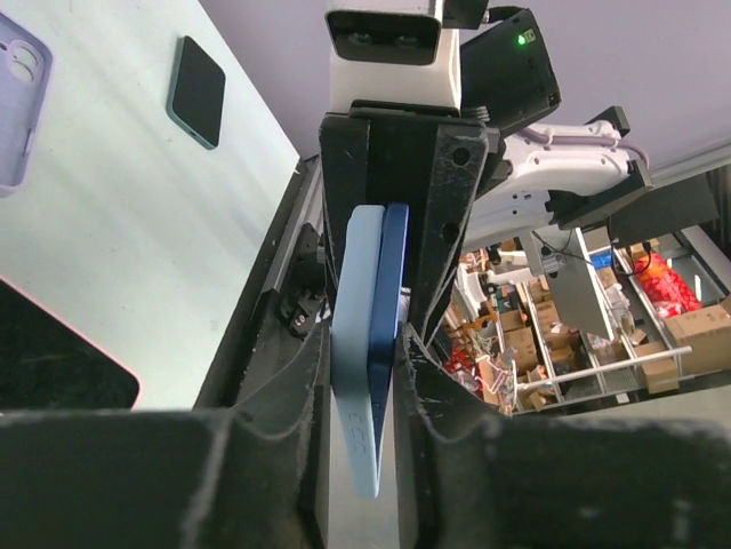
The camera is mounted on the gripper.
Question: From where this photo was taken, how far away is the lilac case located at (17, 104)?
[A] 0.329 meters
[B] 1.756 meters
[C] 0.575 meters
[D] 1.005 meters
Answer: A

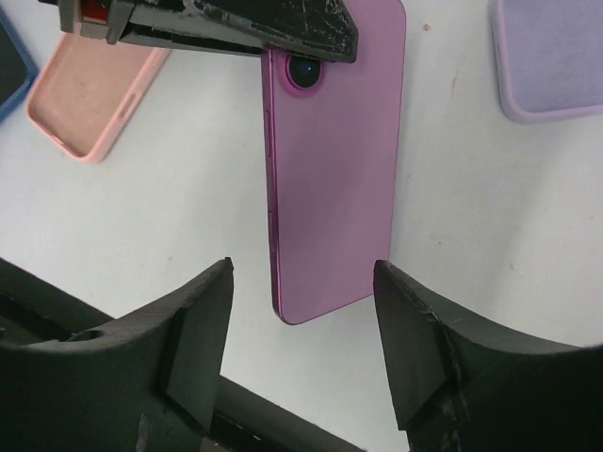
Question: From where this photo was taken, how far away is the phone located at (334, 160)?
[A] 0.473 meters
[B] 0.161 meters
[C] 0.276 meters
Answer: B

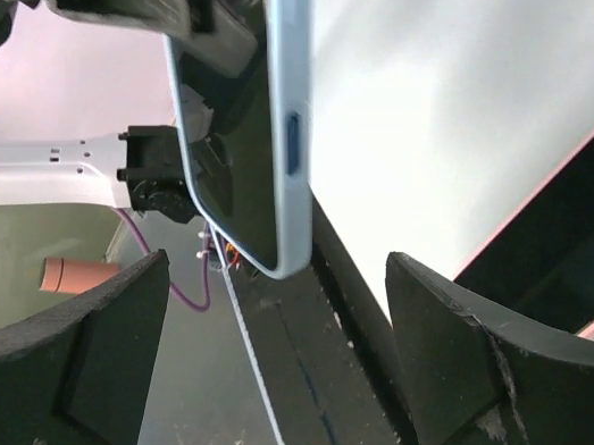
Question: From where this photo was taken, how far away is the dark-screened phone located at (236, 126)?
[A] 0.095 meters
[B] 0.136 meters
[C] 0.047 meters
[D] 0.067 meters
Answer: B

